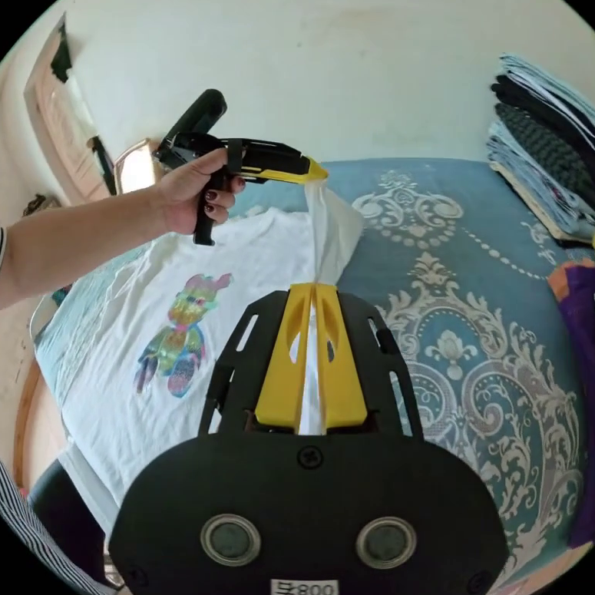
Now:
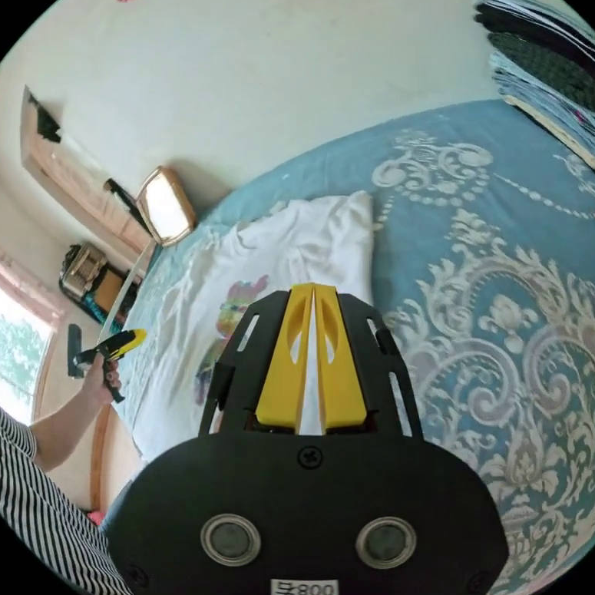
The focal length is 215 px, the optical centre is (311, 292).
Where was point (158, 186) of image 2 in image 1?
[138, 158]
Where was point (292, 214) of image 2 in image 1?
[267, 221]
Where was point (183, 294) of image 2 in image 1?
[138, 274]
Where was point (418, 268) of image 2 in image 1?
[378, 295]
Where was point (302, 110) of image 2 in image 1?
[302, 126]
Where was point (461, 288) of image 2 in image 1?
[413, 318]
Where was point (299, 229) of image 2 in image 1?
[272, 236]
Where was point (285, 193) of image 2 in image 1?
[264, 198]
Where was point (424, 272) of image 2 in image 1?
[384, 299]
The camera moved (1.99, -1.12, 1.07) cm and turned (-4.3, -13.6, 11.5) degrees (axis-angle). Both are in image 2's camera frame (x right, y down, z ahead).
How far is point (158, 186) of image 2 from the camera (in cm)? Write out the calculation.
Match in image 1: (138, 158)
Lens distortion: too large to triangulate
Estimated depth ≈ 77.7 cm
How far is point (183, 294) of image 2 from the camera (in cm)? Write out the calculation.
Match in image 1: (138, 274)
Lens distortion: too large to triangulate
Estimated depth ≈ 54.9 cm
